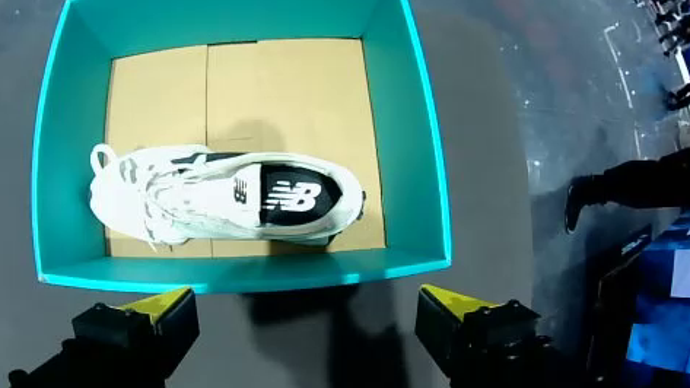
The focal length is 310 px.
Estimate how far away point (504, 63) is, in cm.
44.2
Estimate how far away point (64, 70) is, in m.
0.24
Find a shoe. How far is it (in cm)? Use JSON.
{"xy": [188, 191], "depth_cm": 25.8}
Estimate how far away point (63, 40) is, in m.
0.23
